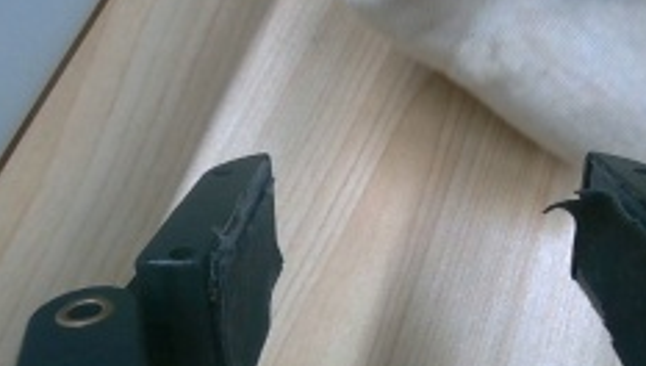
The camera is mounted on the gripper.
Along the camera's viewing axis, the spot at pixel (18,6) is 147 millimeters out.
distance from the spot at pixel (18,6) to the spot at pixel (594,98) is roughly 134 millimeters
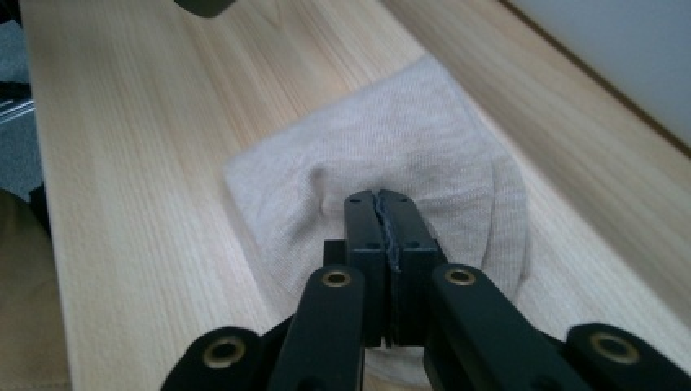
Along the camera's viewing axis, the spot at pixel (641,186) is 122 millimeters out.
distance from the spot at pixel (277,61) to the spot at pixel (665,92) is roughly 150 millimeters
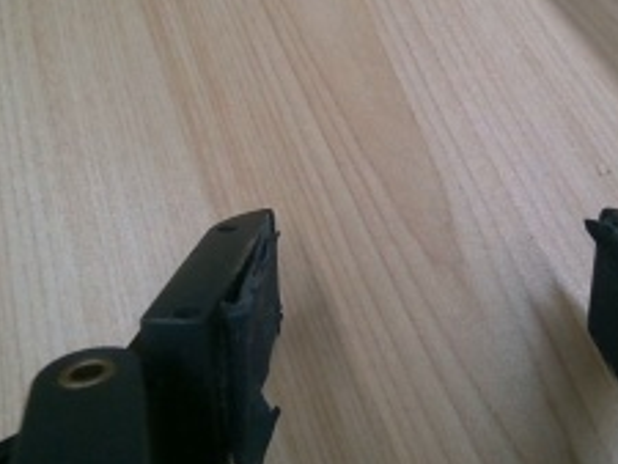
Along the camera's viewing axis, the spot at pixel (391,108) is 128 millimeters out.
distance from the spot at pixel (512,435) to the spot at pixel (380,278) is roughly 35 millimeters
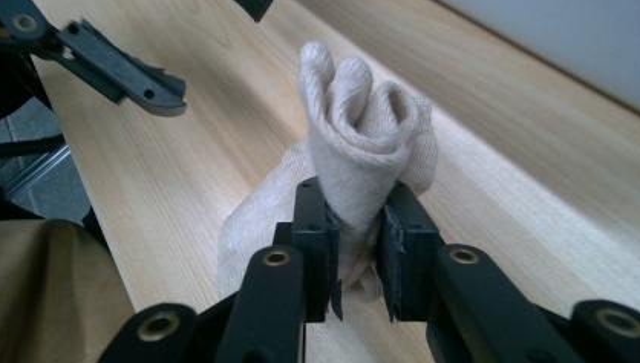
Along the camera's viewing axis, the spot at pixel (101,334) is 190 millimeters out.
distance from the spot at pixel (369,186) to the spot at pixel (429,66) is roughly 110 millimeters
